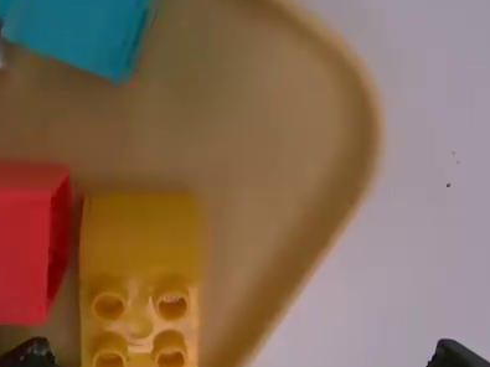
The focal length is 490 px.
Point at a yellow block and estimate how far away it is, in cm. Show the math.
Pixel: (138, 237)
Edges: (80, 296), (197, 296)
Size in the image = 197 - 80 = 117 px
Actual size ≈ 3.1 cm
Distance = focal length * actual size / size in the image = 490 * 3.1 / 117 = 13.0 cm
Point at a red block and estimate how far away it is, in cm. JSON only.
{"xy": [9, 217], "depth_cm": 10.7}
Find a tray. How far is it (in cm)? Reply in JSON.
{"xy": [248, 112], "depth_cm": 14.2}
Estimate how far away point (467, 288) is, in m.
0.171
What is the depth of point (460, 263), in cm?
16.8
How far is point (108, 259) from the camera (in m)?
0.126
